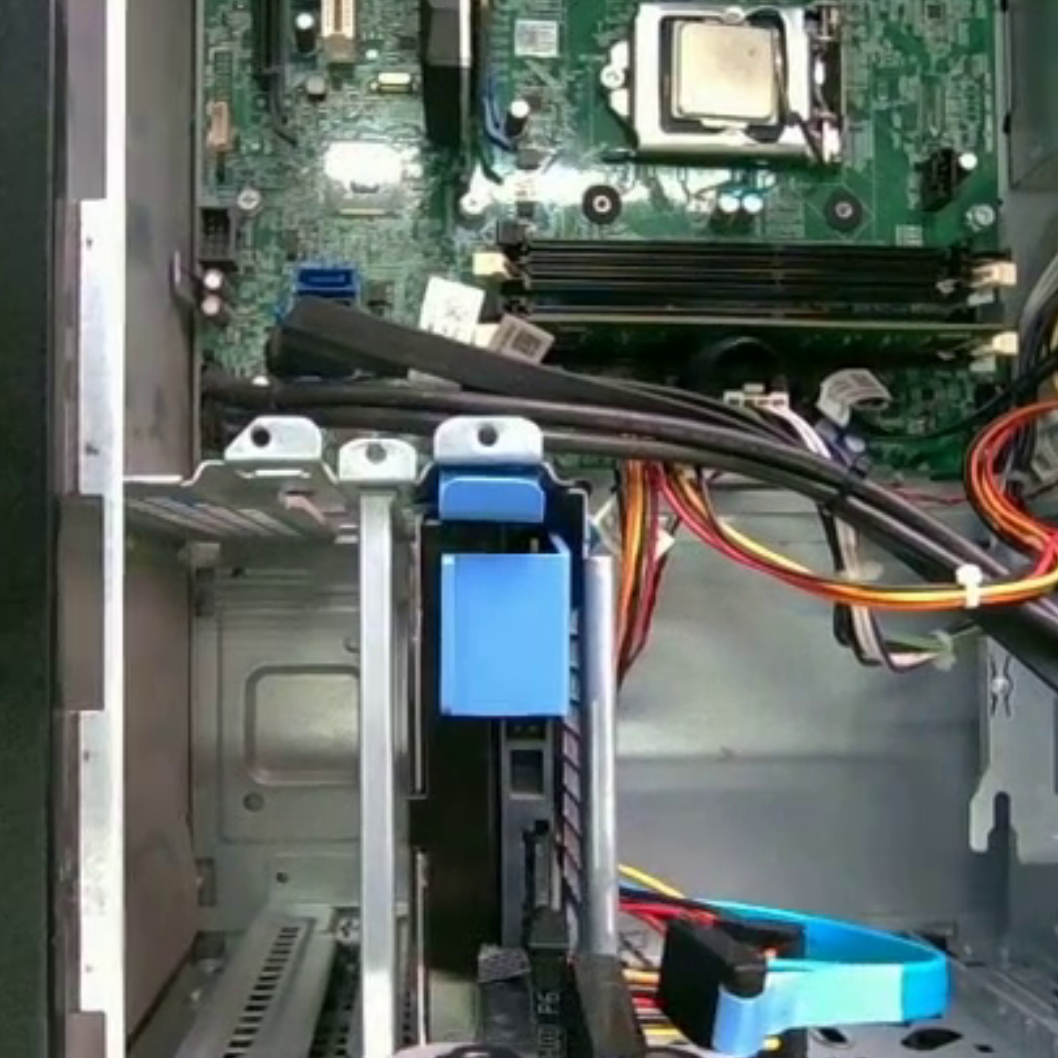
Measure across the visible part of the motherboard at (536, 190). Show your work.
True size ≈ 24.6 cm
Opposite edges: (199, 190), (999, 190)
Size in the image = 999 - 199 = 800 px
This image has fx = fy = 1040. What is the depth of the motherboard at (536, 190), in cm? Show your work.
Distance = focal length × true size / size in the image = 1040 × 24.6 / 800 = 32.0 cm
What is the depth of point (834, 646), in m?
0.331
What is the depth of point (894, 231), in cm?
31.7
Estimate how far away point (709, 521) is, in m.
0.249
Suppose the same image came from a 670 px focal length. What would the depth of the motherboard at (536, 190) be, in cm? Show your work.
Distance = focal length × true size / size in the image = 670 × 24.6 / 800 = 20.6 cm
